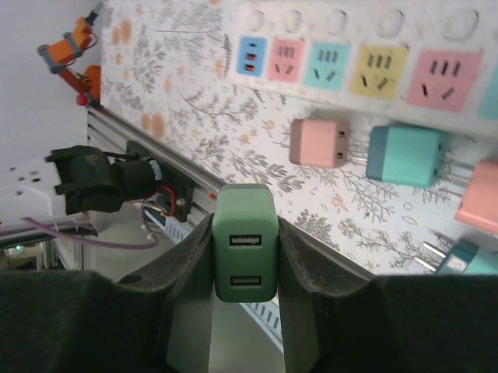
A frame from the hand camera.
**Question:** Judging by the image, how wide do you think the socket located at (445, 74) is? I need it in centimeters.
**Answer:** 3.3 centimetres

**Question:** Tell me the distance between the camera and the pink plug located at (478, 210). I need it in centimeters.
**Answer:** 18.6 centimetres

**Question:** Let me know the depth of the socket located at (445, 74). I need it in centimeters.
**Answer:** 18.6 centimetres

